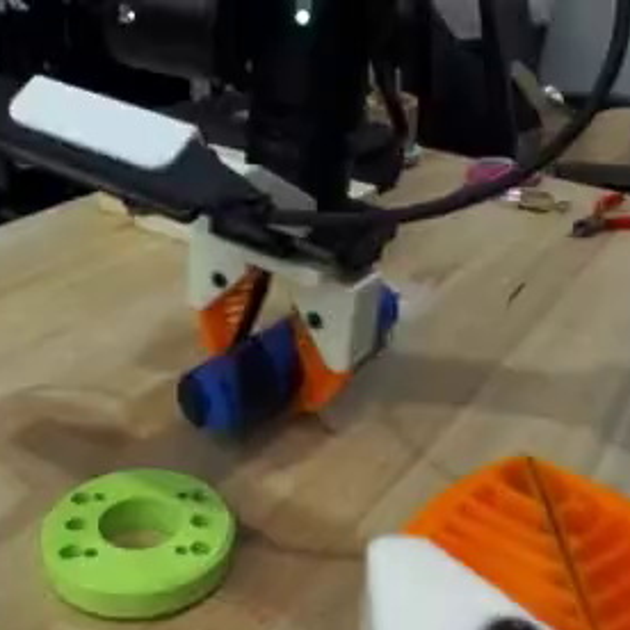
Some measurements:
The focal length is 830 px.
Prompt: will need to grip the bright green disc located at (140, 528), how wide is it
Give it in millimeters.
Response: 84

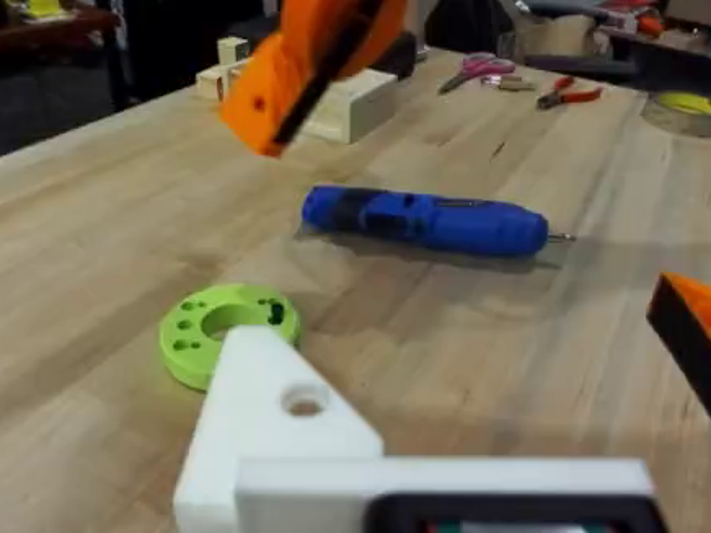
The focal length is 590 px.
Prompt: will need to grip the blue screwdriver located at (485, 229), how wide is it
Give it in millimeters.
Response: 42

